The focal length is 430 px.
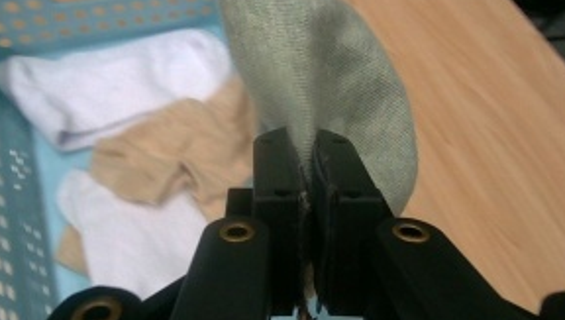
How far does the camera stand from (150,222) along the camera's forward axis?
0.272m

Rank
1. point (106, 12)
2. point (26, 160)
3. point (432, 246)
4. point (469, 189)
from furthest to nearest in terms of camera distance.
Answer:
point (469, 189)
point (106, 12)
point (26, 160)
point (432, 246)

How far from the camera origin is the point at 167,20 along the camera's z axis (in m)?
0.361

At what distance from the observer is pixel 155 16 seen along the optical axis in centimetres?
35.3

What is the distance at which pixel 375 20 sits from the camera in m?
0.444

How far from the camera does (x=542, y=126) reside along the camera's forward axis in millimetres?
419

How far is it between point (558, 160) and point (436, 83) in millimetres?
128

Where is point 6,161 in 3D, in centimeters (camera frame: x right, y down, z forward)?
(-19.2, 0.1, 28.5)

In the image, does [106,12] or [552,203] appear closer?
[106,12]

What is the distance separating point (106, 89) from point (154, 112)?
0.148 ft

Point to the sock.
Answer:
(322,77)

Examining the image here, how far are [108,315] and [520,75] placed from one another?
486mm

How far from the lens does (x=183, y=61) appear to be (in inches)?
14.00

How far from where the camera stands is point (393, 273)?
0.211 ft

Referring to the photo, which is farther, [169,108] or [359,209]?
[169,108]

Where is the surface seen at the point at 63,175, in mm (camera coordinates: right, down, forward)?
(-156, 11, 295)

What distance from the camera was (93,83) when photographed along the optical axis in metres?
0.323

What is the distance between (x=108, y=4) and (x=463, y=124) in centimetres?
32.4
